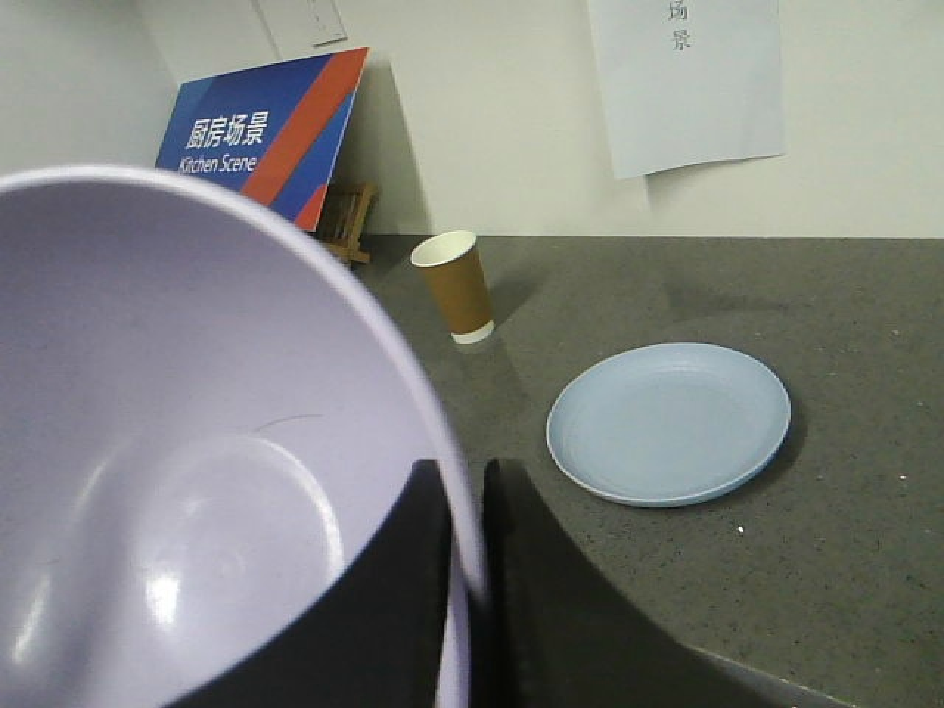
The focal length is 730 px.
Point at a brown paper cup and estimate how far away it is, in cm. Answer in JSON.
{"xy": [447, 261], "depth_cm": 89.6}
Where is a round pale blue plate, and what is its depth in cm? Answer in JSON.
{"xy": [667, 424], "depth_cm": 71.0}
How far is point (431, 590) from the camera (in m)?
0.079
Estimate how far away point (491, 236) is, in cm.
125.0
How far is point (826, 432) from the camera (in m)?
0.646
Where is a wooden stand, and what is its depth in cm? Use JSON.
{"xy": [345, 207], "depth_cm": 133.7}
